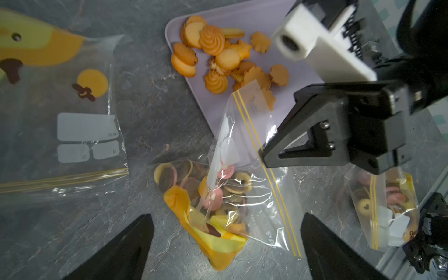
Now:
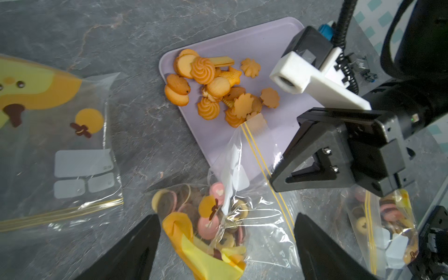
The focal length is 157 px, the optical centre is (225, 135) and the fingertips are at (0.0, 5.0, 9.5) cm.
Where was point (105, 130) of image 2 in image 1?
[110, 95]
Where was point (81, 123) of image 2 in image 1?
[84, 84]
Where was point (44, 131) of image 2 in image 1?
[44, 90]
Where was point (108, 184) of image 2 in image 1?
[113, 152]
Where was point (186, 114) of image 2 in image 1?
[193, 86]
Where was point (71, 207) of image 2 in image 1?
[75, 174]
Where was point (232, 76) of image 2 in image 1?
[242, 49]
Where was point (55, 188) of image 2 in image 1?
[59, 152]
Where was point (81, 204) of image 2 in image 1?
[85, 170]
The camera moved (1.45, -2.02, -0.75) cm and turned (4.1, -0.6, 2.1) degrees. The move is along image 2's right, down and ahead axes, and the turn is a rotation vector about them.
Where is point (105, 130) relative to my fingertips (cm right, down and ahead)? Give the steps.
Match in image 1: (110, 95)
Lens distortion: small, but non-square pixels can throw off triangulation
Depth by eye ≈ 19.1 cm
Right of the camera = (x − centre x) × depth / focal length = (105 − 225) × 19.1 / 157 = -14.6 cm
Down from the camera = (y − centre y) × depth / focal length = (130 − 135) × 19.1 / 157 = -0.6 cm
Offset = (right, down, depth) − fingertips = (-14.6, -0.6, 19.1) − (0.0, 5.0, 9.5) = (-14.6, -5.6, 9.6) cm
Would closing now pinch that exact spot? no
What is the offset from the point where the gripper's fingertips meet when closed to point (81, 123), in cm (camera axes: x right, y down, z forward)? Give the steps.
Match in image 1: (84, 84)
Lens distortion: small, but non-square pixels can throw off triangulation
Depth by eye ≈ 18.2 cm
Right of the camera = (x − centre x) × depth / focal length = (81 − 225) × 18.2 / 157 = -16.7 cm
Down from the camera = (y − centre y) × depth / focal length = (123 − 135) × 18.2 / 157 = -1.4 cm
Offset = (right, down, depth) − fingertips = (-16.7, -1.4, 18.2) − (0.0, 5.0, 9.5) = (-16.7, -6.4, 8.7) cm
Would closing now pinch that exact spot? no
